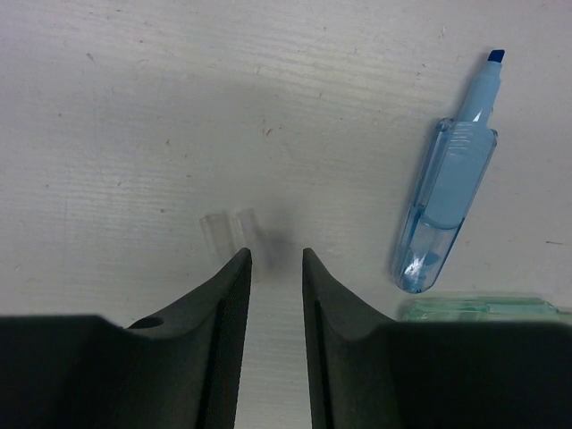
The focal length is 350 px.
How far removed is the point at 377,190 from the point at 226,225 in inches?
2.87

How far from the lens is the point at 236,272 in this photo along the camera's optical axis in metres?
0.115

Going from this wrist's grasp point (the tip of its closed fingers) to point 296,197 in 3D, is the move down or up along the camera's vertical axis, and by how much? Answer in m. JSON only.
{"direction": "up", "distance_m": 0.033}

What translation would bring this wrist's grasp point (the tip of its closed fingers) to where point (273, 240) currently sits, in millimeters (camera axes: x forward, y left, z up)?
(19, 1, 13)

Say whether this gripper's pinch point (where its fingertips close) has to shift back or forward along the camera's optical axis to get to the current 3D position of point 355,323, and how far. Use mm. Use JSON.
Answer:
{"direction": "back", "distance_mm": 73}

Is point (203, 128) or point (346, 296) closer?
point (346, 296)

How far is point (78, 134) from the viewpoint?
0.481 feet

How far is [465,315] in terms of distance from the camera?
178 mm

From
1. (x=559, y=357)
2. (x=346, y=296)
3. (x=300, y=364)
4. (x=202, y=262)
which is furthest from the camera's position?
(x=300, y=364)

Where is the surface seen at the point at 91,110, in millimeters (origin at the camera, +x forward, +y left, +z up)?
(144, 84, 45)

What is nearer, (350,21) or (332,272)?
(350,21)

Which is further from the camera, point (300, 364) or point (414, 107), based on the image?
point (300, 364)

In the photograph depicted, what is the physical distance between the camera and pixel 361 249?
0.172 m

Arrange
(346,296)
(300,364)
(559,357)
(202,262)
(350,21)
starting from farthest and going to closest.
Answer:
(300,364), (202,262), (350,21), (346,296), (559,357)

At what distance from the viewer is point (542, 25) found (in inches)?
5.81

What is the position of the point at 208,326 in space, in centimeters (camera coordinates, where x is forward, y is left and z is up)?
(7.5, 1.8, -2.4)

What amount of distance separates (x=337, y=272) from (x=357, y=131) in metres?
0.069

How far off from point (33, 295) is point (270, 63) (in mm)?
156

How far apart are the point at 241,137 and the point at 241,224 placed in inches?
1.59

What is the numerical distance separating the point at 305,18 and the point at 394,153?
2.71 inches

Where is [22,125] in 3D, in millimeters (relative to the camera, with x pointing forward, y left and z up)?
(144, 112, 38)

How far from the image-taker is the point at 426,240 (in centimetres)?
16.2

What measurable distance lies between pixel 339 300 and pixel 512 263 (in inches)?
5.42

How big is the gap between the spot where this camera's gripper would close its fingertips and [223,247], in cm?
3.2

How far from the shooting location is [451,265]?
179mm

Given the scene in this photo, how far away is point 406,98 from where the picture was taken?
152 millimetres

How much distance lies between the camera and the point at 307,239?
16.9cm
